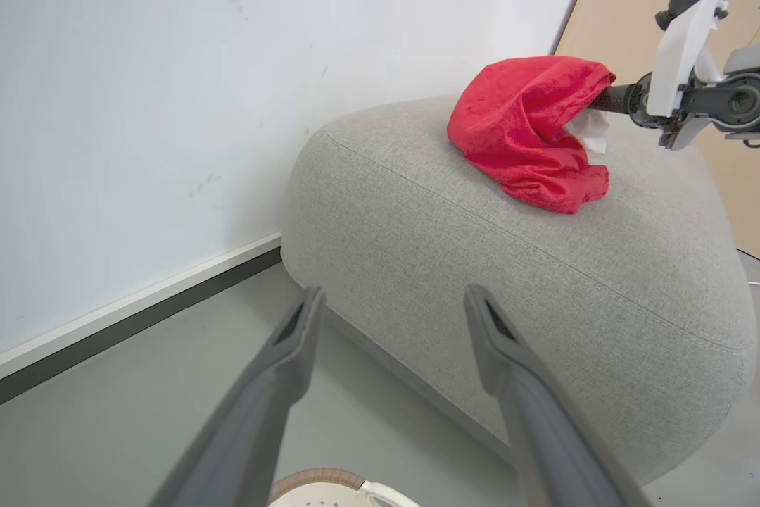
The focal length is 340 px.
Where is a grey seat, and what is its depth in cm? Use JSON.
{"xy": [498, 282], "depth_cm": 33.0}
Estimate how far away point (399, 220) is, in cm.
37.3
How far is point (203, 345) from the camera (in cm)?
52.4
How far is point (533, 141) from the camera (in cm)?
33.3
